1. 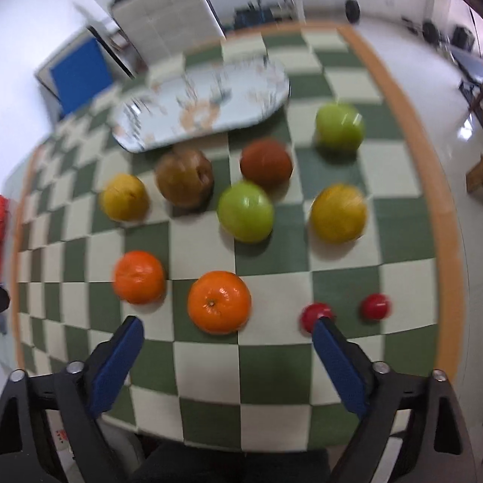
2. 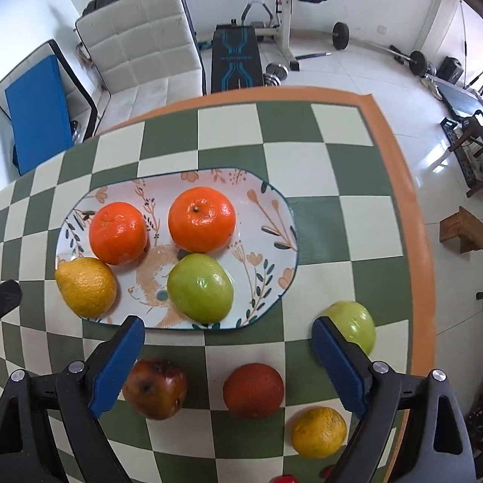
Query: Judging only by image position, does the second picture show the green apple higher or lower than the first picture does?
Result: lower
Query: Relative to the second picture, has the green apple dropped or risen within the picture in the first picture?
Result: risen
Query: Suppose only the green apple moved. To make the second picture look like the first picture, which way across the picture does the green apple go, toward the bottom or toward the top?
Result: toward the top
